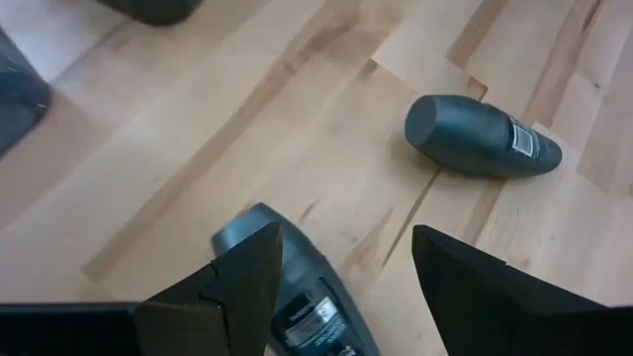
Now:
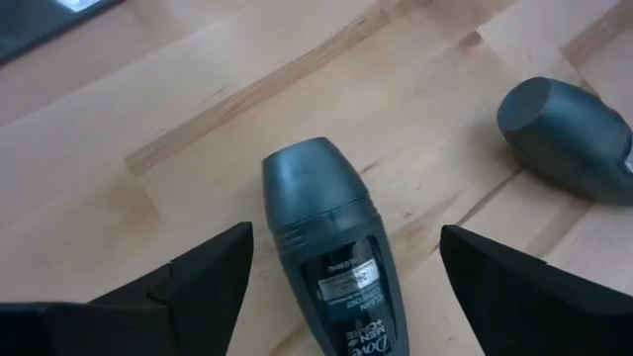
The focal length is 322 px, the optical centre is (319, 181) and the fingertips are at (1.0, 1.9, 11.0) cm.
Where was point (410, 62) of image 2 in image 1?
[322, 103]
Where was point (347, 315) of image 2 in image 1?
[319, 352]
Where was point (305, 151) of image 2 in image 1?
[246, 222]
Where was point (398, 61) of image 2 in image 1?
[311, 105]
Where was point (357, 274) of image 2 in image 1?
[318, 313]
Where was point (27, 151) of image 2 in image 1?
out of view
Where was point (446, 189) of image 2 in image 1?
[381, 206]
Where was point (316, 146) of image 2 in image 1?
[255, 214]
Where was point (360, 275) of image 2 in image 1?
[320, 314]
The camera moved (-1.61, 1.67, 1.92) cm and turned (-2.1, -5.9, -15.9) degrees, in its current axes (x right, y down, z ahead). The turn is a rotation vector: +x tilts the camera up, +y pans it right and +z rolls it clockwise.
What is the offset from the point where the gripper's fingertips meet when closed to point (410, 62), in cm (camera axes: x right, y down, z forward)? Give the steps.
In image 1: (322, 103)
Lens distortion: small
Corrected for the turn = (322, 103) rotated by (2.1, 5.9, 15.9) degrees = (378, 98)
Disparity in y = 98 - 62 = 36 px
Pixels from centre = 98 - 181 = -83 px
Depth = (focal length × move down - pixels from centre × move ahead) / disparity = (322 × 1.67 - (-83) × 1.92) / 36 = (537.74 - (-159.36)) / 36 = 697.1 / 36 = 19.4 cm
Right of the camera = (x - centre x) × depth / focal length = (410 - 319) × 19.4 / 322 = 5.5 cm
Down from the camera = (y - centre y) × depth / focal length = (62 - 181) × 19.4 / 322 = -7.2 cm
From the fingertips = (right, down, depth) - fingertips = (5.5, -7.2, 19.4) - (1.0, 1.9, 11.0) = (4.5, -9.1, 8.4) cm
Is that point where the fingertips would close? no
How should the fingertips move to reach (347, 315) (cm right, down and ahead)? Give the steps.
In image 1: (319, 352)
Lens distortion: small
Corrected for the turn = (319, 352) rotated by (2.1, 5.9, 15.9) degrees = (307, 335)
Disparity in x = 307 - 347 = -40 px
Pixels from centre = 307 - 319 = -12 px
Depth = (focal length × move right - pixels from centre × move ahead) / disparity = (322 × (-1.61) - (-12) × 1.92) / (-40) = (-518.42 - (-23.04)) / (-40) = -495.38 / (-40) = 12.4 cm
Right of the camera = (x - centre x) × depth / focal length = (347 - 319) × 12.4 / 322 = 1.1 cm
Down from the camera = (y - centre y) × depth / focal length = (315 - 181) × 12.4 / 322 = 5.2 cm
From the fingertips = (right, down, depth) - fingertips = (1.1, 5.2, 12.4) - (1.0, 1.9, 11.0) = (0.1, 3.3, 1.4) cm
Is that point where the fingertips would close? no
